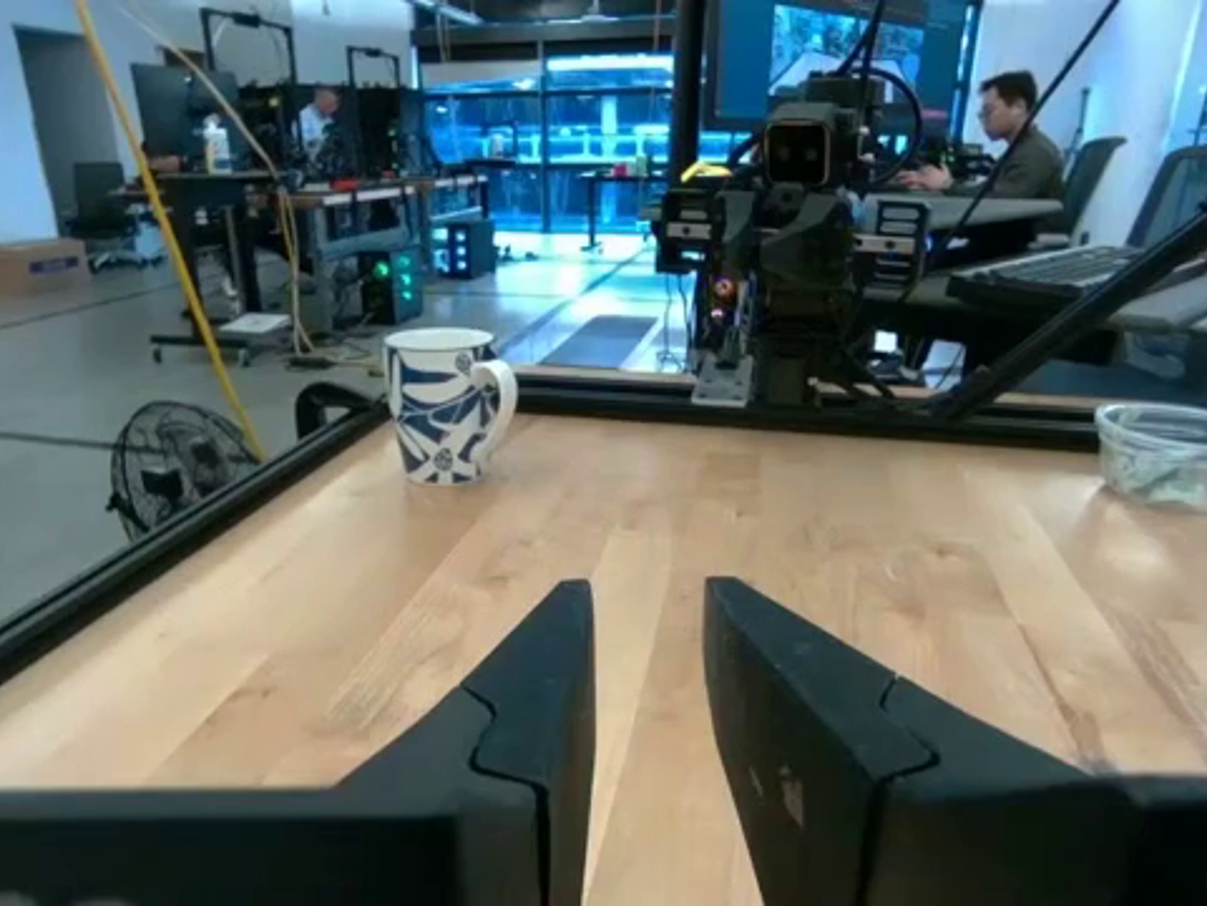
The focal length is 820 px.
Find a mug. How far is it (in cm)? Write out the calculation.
Position in the image: (451, 386)
Edges: (392, 409), (515, 402)
Span in pixels = √((515 - 392)² + (409 - 402)²) = 123 px
Physical span ≈ 9.2 cm
Depth = focal length × physical span / span in pixels = 820 × 9.2 / 123 = 61.3 cm
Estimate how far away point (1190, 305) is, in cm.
105.0
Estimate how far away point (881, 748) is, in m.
0.062
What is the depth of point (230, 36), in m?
4.013
